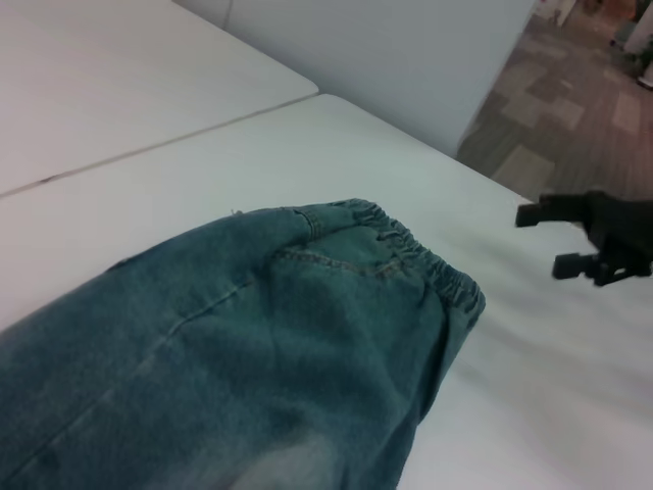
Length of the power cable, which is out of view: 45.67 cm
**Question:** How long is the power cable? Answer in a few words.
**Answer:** 45.67 cm

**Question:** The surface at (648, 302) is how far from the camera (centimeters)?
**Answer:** 65.5 centimeters.

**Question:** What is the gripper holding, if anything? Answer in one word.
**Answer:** Nothing

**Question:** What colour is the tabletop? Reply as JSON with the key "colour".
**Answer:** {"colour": "white"}

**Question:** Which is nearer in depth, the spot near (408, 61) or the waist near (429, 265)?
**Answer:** The waist.

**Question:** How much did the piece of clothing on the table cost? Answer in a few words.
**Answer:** Can't tell from the photo

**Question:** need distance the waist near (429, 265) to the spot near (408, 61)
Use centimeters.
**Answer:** 42.6 centimeters.

